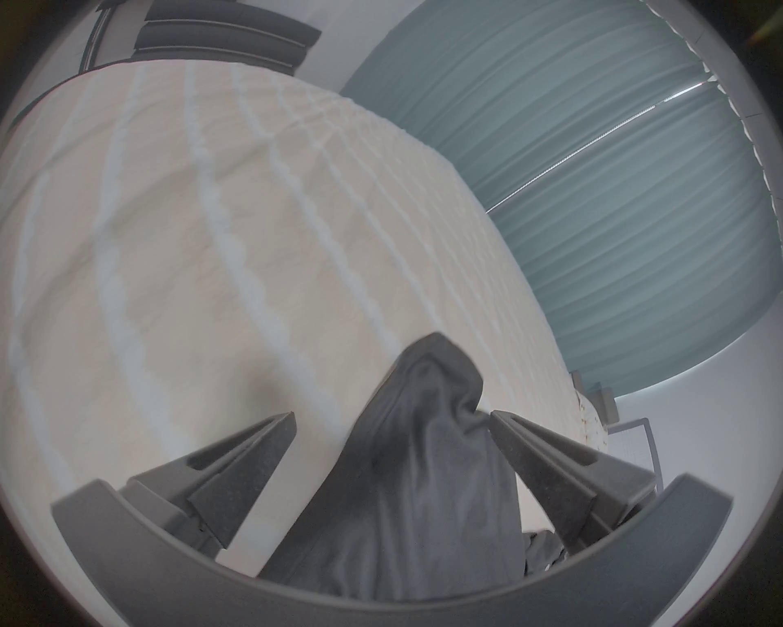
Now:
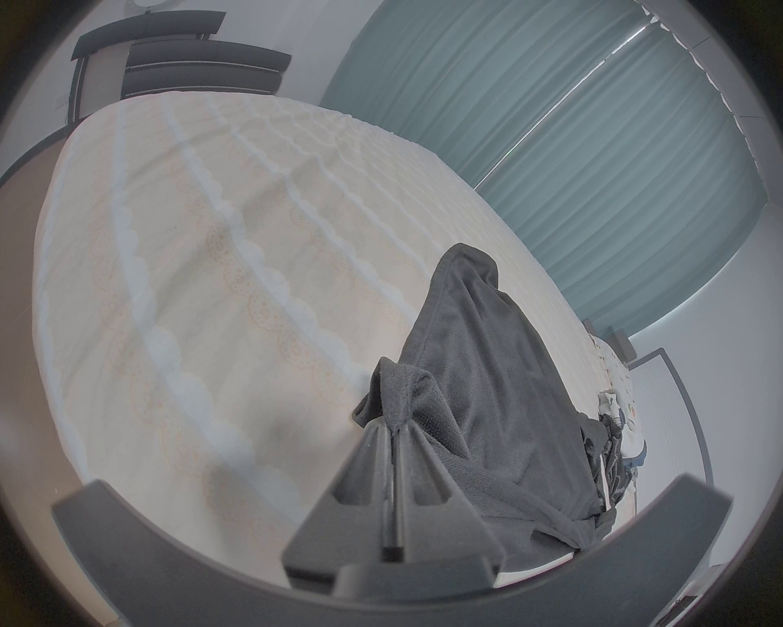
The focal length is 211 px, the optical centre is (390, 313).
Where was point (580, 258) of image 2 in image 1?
[586, 307]
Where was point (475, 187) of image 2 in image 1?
[489, 209]
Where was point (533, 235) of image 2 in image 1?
[542, 272]
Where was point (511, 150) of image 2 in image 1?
[538, 175]
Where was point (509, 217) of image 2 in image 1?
[521, 248]
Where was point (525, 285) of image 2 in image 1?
[522, 361]
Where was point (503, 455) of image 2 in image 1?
out of view
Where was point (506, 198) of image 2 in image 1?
[522, 228]
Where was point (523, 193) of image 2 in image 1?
[541, 225]
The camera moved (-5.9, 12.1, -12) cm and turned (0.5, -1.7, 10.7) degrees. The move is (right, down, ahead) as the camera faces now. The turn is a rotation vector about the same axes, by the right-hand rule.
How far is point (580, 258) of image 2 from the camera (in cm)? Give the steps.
Same point in image 1: (586, 307)
Lens distortion: too large to triangulate
Estimated depth: about 114.6 cm
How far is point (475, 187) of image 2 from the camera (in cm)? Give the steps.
Same point in image 1: (489, 209)
Lens distortion: too large to triangulate
Estimated depth: about 128.8 cm
